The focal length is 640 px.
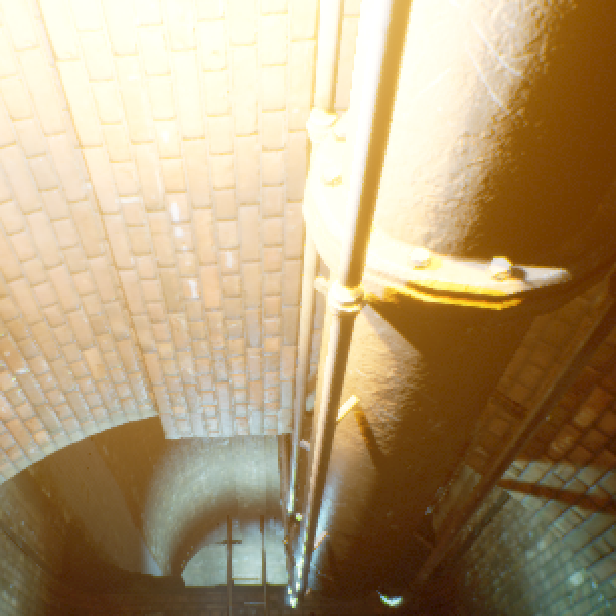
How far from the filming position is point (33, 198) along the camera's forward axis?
252 centimetres

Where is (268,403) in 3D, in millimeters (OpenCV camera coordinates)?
(-246, 580, 3780)

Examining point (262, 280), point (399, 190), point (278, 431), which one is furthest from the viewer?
point (278, 431)

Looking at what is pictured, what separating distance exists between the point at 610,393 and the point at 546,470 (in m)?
0.73

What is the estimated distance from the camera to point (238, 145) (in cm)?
241

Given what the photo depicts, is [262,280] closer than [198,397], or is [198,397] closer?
[262,280]

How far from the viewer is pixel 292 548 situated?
11.6ft

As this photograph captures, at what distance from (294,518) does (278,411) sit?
2.11 ft

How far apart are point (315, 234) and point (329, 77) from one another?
0.34 metres

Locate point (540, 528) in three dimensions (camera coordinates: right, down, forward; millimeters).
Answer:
(1725, 1701, 5012)

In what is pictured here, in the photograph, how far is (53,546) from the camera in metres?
6.96

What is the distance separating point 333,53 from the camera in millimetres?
1414

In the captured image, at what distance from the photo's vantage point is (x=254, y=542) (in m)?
20.0

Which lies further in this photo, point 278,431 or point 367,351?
point 278,431

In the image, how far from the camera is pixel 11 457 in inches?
139

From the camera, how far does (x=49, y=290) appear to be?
2.89 metres

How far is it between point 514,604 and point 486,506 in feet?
3.12

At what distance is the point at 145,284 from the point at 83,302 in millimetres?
387

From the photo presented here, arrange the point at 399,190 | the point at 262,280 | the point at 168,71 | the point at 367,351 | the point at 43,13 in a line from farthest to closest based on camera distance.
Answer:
the point at 262,280 → the point at 168,71 → the point at 43,13 → the point at 367,351 → the point at 399,190

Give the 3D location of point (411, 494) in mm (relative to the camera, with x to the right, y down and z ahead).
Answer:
(319, 599, 2049)

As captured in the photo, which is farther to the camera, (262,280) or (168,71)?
(262,280)

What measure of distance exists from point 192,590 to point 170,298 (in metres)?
5.83

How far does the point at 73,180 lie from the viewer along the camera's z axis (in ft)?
8.31
